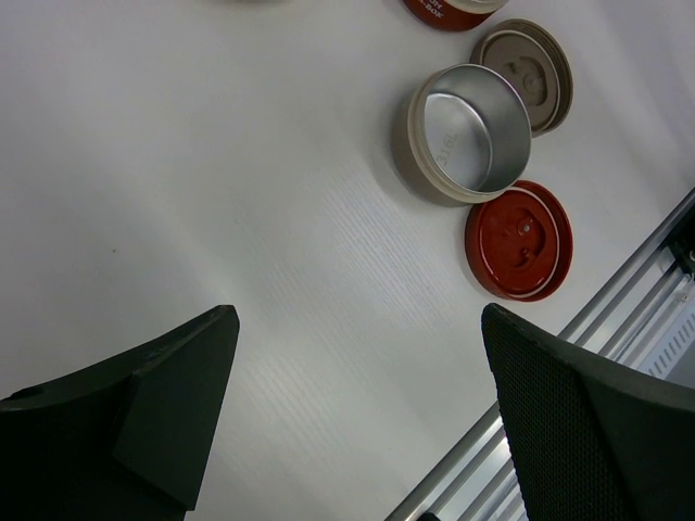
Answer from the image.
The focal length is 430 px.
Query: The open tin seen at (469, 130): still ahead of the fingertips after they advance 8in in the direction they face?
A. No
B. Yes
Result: B
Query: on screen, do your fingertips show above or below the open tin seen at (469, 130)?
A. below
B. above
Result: A
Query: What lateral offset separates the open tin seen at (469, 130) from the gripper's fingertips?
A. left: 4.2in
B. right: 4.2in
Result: B
